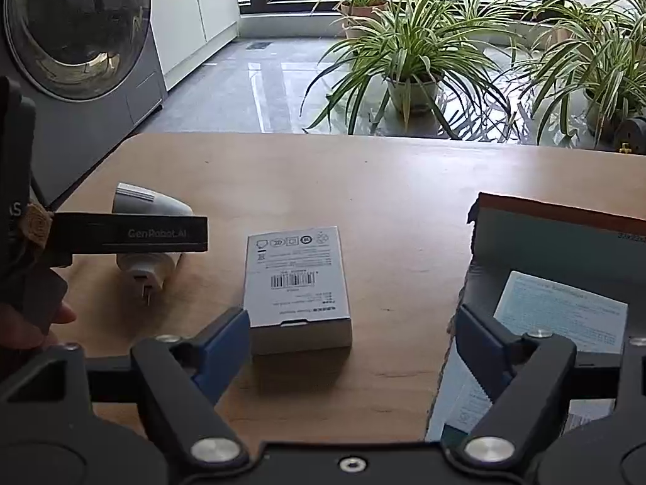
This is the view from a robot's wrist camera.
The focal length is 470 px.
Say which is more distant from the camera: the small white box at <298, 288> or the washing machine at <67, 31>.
the washing machine

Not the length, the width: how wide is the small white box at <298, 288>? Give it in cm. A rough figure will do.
around 6 cm

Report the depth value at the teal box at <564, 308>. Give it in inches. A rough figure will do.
around 8 in

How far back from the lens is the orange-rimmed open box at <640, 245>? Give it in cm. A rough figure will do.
around 24 cm

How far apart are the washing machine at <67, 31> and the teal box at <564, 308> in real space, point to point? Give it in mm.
around 1133 mm

